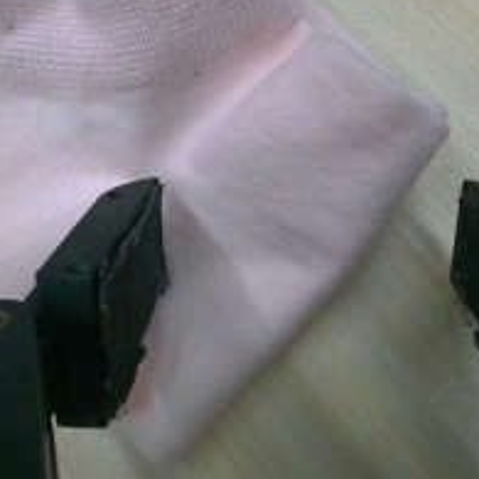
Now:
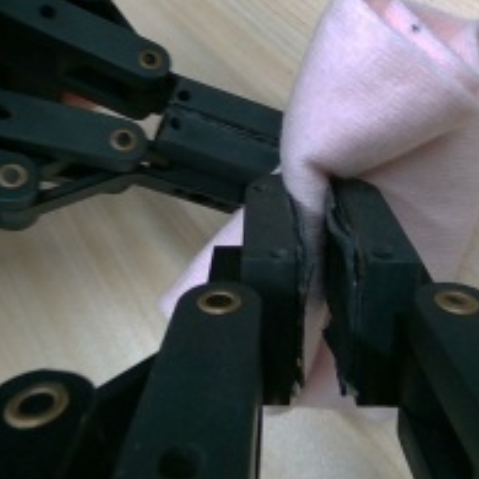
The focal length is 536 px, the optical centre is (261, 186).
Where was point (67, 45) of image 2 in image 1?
out of view
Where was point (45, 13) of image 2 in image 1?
out of view
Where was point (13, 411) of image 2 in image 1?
on the gripper
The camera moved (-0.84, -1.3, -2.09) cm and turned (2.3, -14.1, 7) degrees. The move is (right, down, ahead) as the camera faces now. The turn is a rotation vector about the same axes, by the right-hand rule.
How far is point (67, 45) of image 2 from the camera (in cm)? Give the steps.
Same point in image 1: out of view, so can't triangulate
Estimated depth ~ 11.3 cm
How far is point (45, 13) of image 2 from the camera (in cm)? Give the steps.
Same point in image 1: out of view, so can't triangulate
Estimated depth ~ 11.5 cm
